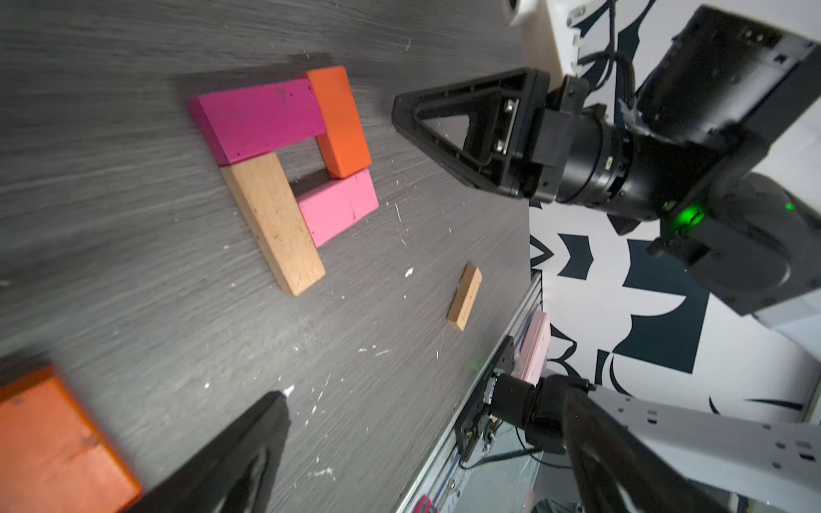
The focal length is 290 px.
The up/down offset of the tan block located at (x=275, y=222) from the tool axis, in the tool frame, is 1 in up.
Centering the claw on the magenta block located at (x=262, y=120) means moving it 3 in to the left and 3 in up.
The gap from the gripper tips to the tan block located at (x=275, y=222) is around 5 in.
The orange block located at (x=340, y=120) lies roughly 6 in from the fingertips.
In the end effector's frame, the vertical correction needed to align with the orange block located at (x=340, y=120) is 3 in up.
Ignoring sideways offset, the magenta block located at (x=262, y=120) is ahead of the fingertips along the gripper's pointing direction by 4 in.
